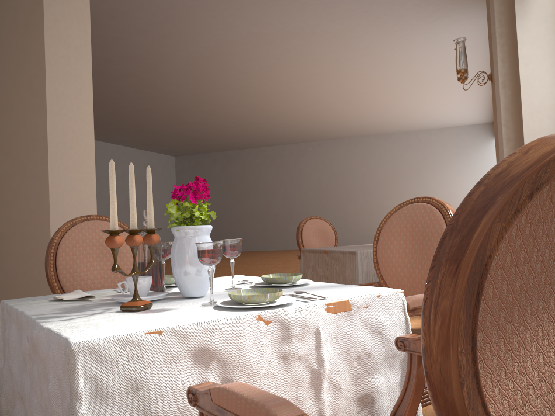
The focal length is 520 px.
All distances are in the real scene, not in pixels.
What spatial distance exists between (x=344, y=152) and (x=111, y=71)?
34.7 feet

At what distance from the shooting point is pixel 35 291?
499 cm

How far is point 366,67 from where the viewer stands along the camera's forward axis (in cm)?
1047

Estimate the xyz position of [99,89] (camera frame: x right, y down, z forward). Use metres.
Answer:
(-3.84, -2.54, 11.16)

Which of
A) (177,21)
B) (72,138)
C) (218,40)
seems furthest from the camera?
(218,40)

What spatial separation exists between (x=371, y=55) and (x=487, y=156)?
359 inches

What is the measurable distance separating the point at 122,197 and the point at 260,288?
17800 millimetres

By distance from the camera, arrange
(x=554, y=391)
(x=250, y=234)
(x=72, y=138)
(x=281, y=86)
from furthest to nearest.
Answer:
(x=250, y=234), (x=281, y=86), (x=72, y=138), (x=554, y=391)

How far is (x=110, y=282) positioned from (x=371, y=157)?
1711cm

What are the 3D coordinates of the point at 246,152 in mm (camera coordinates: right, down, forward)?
(-1202, -2163, 20303)

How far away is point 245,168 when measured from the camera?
2029 centimetres

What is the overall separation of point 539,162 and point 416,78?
38.1 ft

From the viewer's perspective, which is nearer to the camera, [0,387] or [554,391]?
[554,391]

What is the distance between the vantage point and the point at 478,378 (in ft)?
1.65

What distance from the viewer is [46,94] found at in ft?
16.4

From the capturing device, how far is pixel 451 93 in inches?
511

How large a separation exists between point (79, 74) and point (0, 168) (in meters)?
1.24

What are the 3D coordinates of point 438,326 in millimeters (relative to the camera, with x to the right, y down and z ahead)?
(156, 114, 500)

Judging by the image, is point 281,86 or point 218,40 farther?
point 281,86

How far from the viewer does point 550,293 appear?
1.96 ft

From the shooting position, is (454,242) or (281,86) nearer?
(454,242)

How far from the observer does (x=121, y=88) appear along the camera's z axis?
36.6ft

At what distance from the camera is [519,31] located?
356cm
